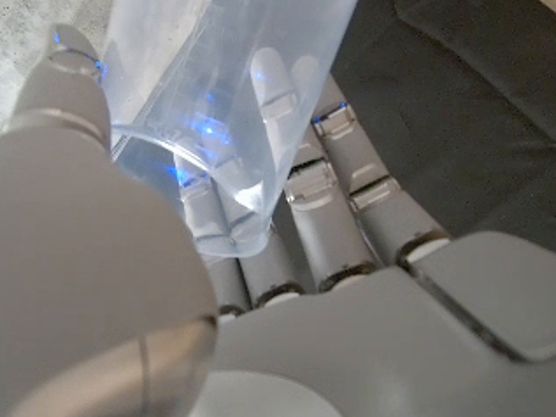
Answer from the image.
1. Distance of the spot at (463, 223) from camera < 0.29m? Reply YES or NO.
NO
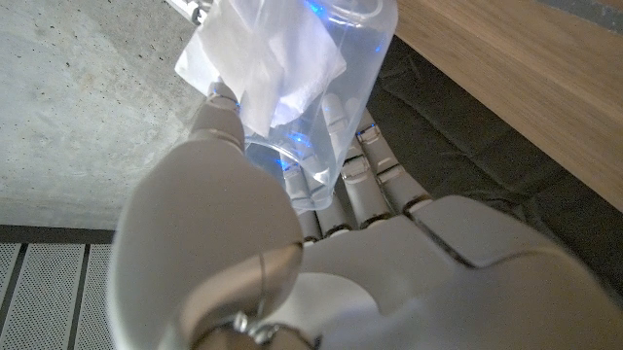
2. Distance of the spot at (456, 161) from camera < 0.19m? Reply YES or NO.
NO
